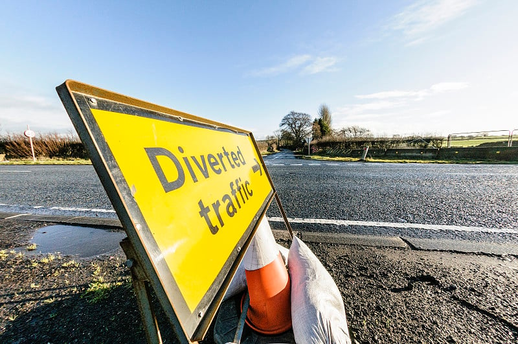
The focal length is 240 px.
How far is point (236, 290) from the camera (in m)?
1.464
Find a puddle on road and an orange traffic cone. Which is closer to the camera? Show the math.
Puddle on road: pixel (74, 240), depth ≈ 219.7 cm
Orange traffic cone: pixel (267, 284), depth ≈ 130.0 cm
Depths: 130.0 < 219.7
Answer: orange traffic cone
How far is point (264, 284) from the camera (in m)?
1.295
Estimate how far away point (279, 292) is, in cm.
131.5
